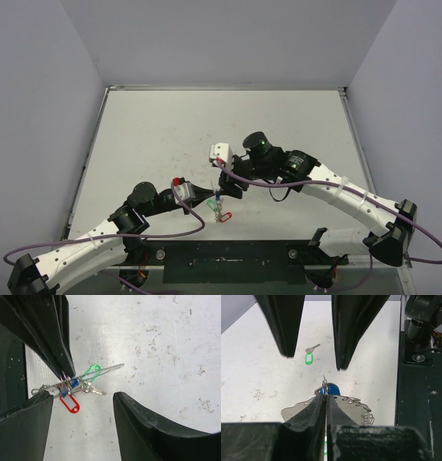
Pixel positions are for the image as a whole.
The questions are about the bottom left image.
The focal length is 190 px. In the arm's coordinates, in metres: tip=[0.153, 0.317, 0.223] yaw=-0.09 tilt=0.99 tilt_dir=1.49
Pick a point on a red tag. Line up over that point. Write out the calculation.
Red tag: pixel (69, 402)
Spot straight below the gripper: (83, 393)
Offset right in the image ≈ -0.028 m
Offset up in the image ≈ -0.018 m
Image right, in the arm's axes = (cos(yaw), sin(yaw)) = (cos(-0.09), sin(-0.09)) = (0.996, -0.090)
Image up, in the arm's axes = (-sin(yaw), cos(yaw)) = (0.090, 0.996)
Move = offset right · image right + offset up · image up = -0.028 · (0.996, -0.090) + (-0.018) · (0.090, 0.996) = (-0.030, -0.015) m
New position = tip + move = (0.153, 0.317) + (-0.030, -0.015) = (0.123, 0.302) m
Distance to move = √((-0.030)² + (-0.015)²) = 0.034 m
Lined up to begin with (within 0.02 m)? 0.034 ≥ 0.02, so no
